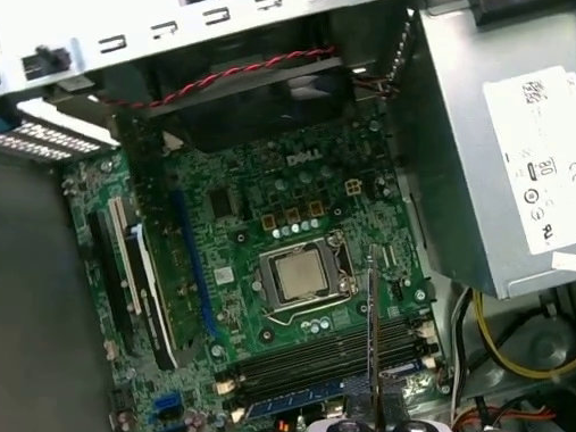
* **range to the CPU socket at pixel column 308, row 274:** 33.1 cm
* **the motherboard at pixel column 225, row 257 camera distance:** 33.6 cm
* **width of the CPU socket at pixel column 308, row 274 in scene:** 6.6 cm
